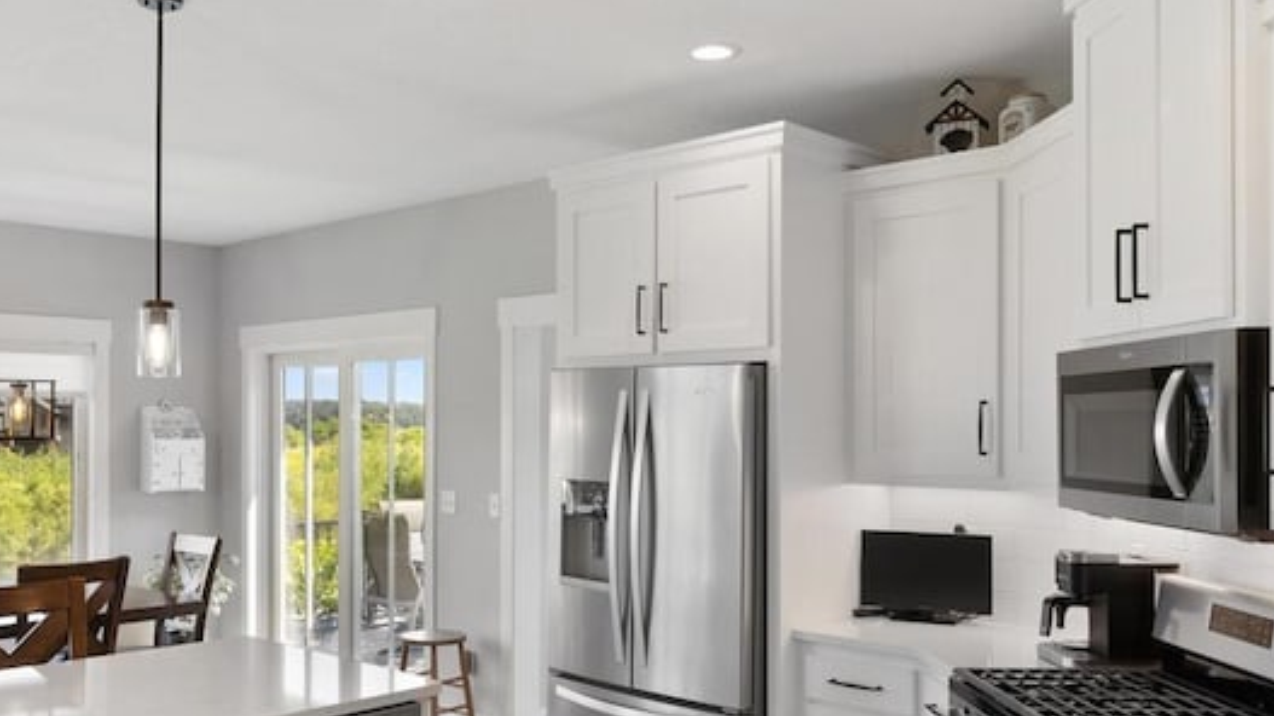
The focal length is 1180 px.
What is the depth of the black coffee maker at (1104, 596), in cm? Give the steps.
Edge pixels: (1040, 608), (1154, 641)
True size ≈ 29.2 cm
Size in pixels = √((1154 − 1040)² + (641 − 608)²) = 119 px
Distance from the camera = focal length × true size ÷ size in pixels = 1180 × 29.2 ÷ 119 = 289.5 cm
